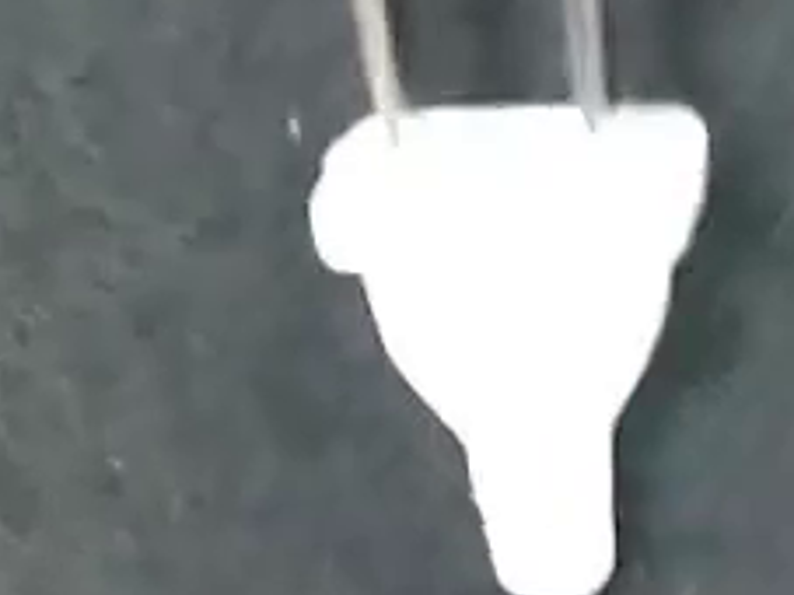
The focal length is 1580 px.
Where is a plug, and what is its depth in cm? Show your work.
Position in the image: (515, 236)
Opposite edges: (312, 225), (668, 282)
Apparent size = √((668 − 312)² + (282 − 225)²) = 361 px
Actual size ≈ 2.5 cm
Distance from the camera = focal length × actual size / apparent size = 1580 × 2.5 / 361 = 10.9 cm
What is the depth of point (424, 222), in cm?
10.8
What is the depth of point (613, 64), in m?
0.108
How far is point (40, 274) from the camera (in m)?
0.131
